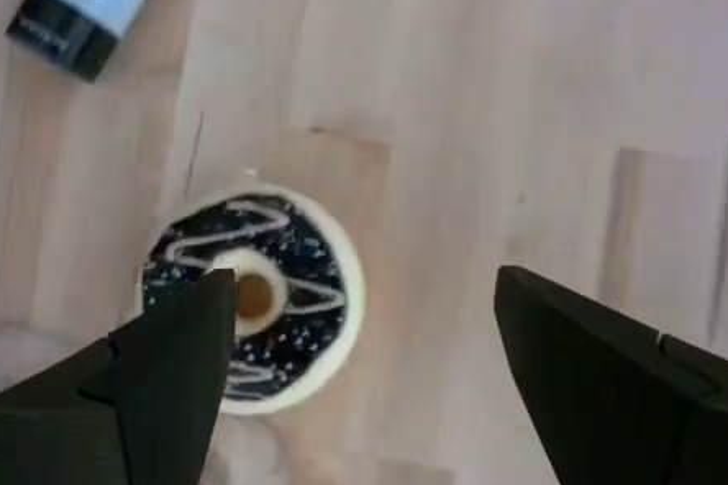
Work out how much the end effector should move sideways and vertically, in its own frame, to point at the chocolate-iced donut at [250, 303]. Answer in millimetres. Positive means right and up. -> [-39, -42]
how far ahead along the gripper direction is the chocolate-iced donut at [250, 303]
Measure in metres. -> 0.067
